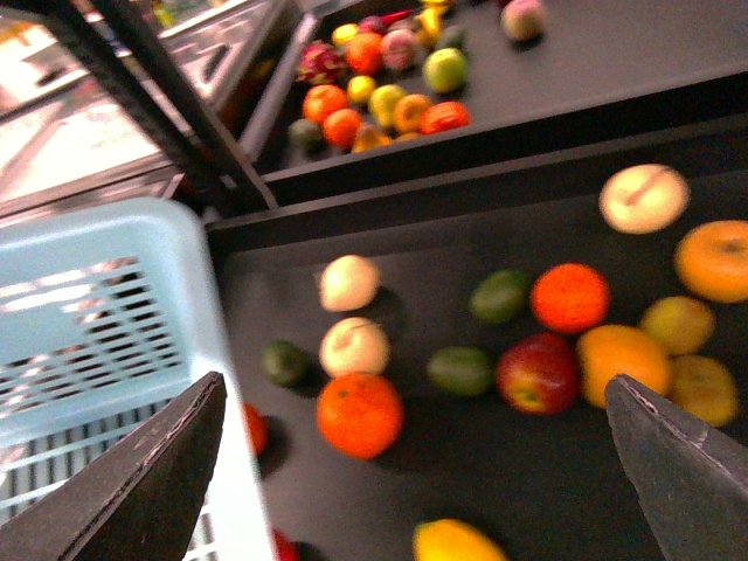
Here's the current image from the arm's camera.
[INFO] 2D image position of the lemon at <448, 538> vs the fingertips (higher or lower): lower
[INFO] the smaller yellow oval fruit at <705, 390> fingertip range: 17.3 inches
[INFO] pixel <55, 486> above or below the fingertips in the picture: below
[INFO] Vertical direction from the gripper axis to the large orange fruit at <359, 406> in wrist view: down
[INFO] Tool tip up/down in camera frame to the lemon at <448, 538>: down
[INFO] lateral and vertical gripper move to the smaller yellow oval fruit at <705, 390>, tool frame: right by 11.5 inches, down by 8.8 inches
